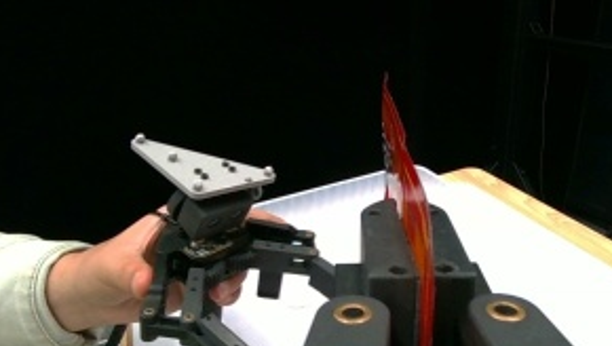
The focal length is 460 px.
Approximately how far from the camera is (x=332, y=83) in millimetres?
1416

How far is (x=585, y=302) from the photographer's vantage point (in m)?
0.433

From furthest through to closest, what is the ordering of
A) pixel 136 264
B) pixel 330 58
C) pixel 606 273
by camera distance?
1. pixel 330 58
2. pixel 606 273
3. pixel 136 264

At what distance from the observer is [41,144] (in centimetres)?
118.1

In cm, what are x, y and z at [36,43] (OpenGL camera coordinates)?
(-59.2, 28.6, -111.1)

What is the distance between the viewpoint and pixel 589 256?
50.0 cm

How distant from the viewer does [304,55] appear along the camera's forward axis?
135.3cm

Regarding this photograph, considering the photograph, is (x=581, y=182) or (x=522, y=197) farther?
(x=581, y=182)

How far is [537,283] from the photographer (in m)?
0.470

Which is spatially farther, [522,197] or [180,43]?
[180,43]

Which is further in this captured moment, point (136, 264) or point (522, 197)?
point (522, 197)

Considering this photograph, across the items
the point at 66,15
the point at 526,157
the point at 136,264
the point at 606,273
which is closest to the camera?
the point at 136,264

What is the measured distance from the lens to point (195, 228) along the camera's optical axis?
302mm

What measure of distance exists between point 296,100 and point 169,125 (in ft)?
1.193

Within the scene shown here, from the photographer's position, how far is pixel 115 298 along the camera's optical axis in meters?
0.334

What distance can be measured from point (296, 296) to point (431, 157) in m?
1.280

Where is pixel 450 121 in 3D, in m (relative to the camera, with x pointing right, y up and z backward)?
(0.532, 0.190, -1.646)

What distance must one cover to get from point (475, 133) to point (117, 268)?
161.3cm

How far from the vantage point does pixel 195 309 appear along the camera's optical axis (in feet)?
0.904

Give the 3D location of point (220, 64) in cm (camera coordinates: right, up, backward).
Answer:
(-22.1, 28.6, -127.0)

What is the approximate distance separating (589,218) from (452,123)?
25.65 inches

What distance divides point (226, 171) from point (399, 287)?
0.812 ft

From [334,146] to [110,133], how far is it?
64.5 cm
